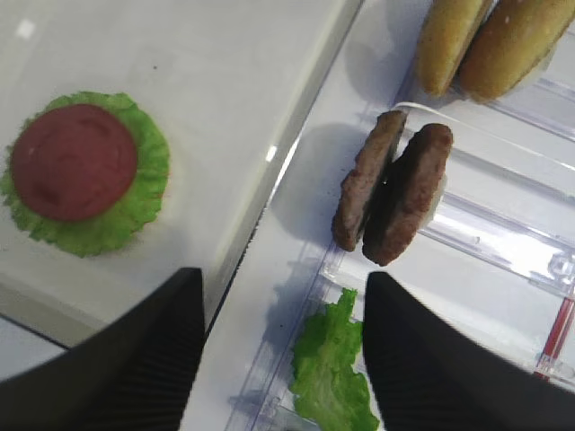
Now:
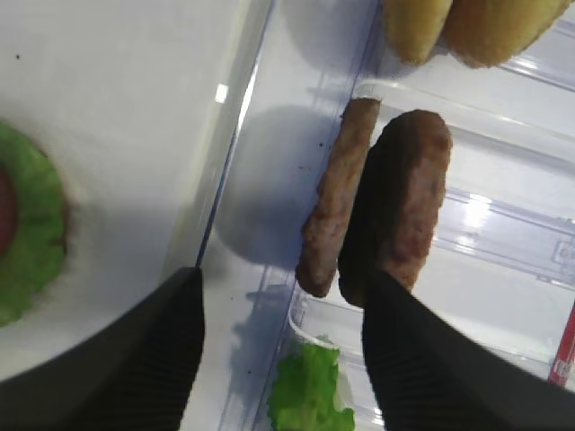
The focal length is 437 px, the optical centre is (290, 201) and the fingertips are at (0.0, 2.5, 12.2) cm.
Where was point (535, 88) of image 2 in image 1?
[533, 132]
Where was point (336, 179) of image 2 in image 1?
[369, 151]
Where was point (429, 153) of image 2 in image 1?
[436, 145]
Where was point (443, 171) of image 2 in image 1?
[444, 157]
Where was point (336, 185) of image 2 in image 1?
[368, 155]
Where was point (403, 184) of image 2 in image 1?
[415, 163]
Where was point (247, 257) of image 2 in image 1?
[292, 233]
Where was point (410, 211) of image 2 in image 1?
[418, 179]
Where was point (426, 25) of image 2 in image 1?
[443, 64]
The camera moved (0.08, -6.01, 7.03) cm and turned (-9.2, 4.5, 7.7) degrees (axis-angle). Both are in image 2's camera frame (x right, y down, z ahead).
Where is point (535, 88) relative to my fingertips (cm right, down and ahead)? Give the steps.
Same point in image 1: (533, 132)
Lens distortion: small
With the camera's turn undone = (533, 132) rotated by (9.2, -4.5, -7.7) degrees = (483, 32)
Parallax in y = 32 − 88 = -56 px
Pixels from centre = 32 − 201 = -169 px
Depth = (focal length × move down − pixels from centre × move ahead) ÷ parallax = (437 × (-6.01) − (-169) × 7.03) ÷ (-56) = (-2626.37 − (-1188.07)) ÷ (-56) = -1438.3 ÷ (-56) = 25.7 cm
Right of the camera ≈ 14.2 cm
Down from the camera ≈ -6.6 cm
Offset = (right, down, depth) − fingertips = (14.2, -6.6, 25.7) − (0.0, 2.5, 12.2) = (14.2, -9.1, 13.5) cm
Between the fingers? no
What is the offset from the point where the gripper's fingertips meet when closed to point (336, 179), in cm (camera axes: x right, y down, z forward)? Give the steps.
Same point in image 1: (369, 151)
Lens distortion: small
With the camera's turn undone = (369, 151) rotated by (9.2, -4.5, -7.7) degrees = (324, 71)
Parallax in y = 71 − 179 = -108 px
Pixels from centre = 71 − 201 = -130 px
Depth = (focal length × move down − pixels from centre × move ahead) ÷ parallax = (437 × (-6.01) − (-130) × 7.03) ÷ (-108) = (-2626.37 − (-913.9)) ÷ (-108) = -1712.47 ÷ (-108) = 15.9 cm
Right of the camera = (x − centre x) × depth ÷ focal length = (336 − 290) × 15.9 ÷ 437 = 1.7 cm
Down from the camera = (y − centre y) × depth ÷ focal length = (179 − 201) × 15.9 ÷ 437 = -0.8 cm
Offset = (right, down, depth) − fingertips = (1.7, -0.8, 15.9) − (0.0, 2.5, 12.2) = (1.7, -3.3, 3.7) cm
Between the fingers? no
